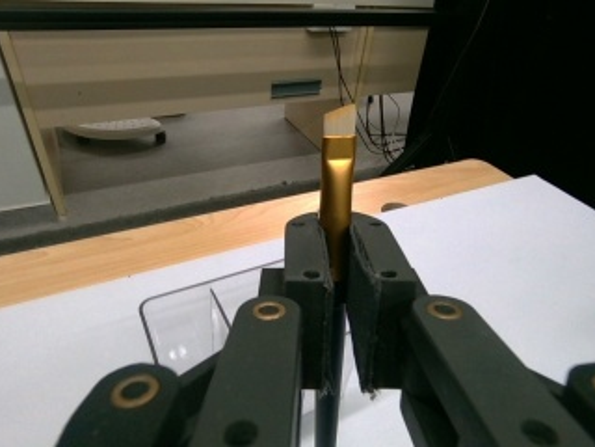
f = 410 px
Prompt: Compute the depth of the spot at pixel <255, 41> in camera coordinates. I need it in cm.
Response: 133.8 centimeters

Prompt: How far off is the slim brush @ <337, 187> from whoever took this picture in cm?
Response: 9.9 centimeters

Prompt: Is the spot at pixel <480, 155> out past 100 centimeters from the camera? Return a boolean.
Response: true

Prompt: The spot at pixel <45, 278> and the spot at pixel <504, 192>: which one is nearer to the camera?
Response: the spot at pixel <45, 278>

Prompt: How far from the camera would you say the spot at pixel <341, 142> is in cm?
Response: 9.6 centimeters

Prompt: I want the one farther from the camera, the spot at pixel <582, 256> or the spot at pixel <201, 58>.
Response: the spot at pixel <201, 58>

